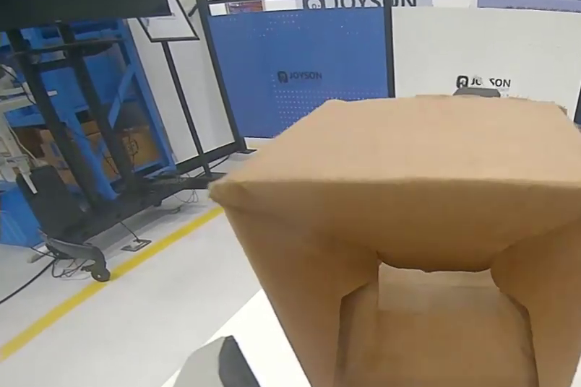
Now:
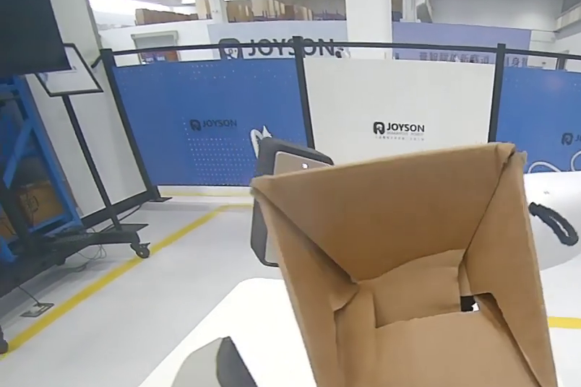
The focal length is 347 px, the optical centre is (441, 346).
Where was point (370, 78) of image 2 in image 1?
[458, 28]
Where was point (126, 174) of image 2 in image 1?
[216, 123]
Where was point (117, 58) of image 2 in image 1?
[211, 7]
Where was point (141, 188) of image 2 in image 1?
[229, 139]
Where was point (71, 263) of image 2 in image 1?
[167, 205]
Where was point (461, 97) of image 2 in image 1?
[553, 50]
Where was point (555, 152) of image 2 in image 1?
out of view
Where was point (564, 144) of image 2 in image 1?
out of view
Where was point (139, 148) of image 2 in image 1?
[229, 99]
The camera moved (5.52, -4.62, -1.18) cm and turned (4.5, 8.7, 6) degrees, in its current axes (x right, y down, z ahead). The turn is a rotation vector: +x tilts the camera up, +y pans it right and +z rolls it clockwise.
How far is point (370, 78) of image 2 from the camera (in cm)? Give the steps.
Match in image 1: (458, 28)
Lens distortion: too large to triangulate
Depth ≈ 243.3 cm
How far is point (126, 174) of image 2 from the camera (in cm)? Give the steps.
Match in image 1: (216, 123)
Lens distortion: too large to triangulate
Depth ≈ 268.1 cm
